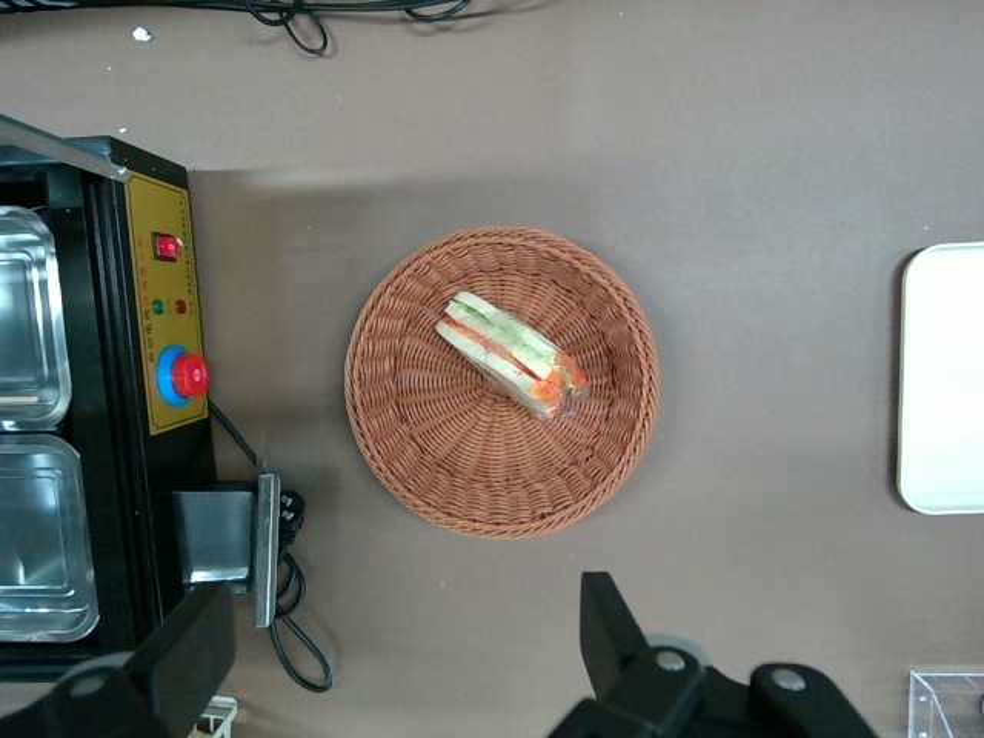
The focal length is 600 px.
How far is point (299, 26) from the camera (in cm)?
58.8
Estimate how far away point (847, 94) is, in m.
0.56
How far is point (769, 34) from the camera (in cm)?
56.0
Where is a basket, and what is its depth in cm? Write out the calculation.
Pixel: (486, 469)
Endpoints: (346, 382), (658, 382)
Apparent size = 658 - 346 = 312 px
Physical size: about 29.1 cm
Distance from the camera = focal length * physical size / apparent size = 600 * 29.1 / 312 = 56.0 cm
